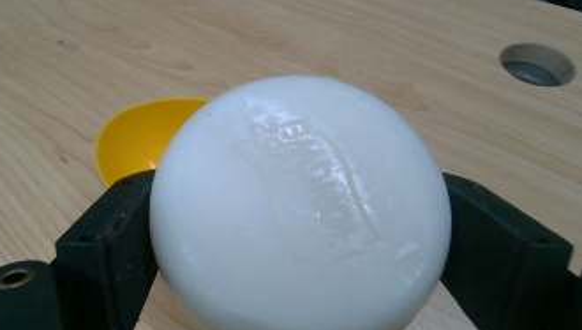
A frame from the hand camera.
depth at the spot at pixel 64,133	25.6 cm
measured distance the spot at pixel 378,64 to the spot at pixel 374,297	26.1 cm
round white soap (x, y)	298,223
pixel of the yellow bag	no yellow bag in view
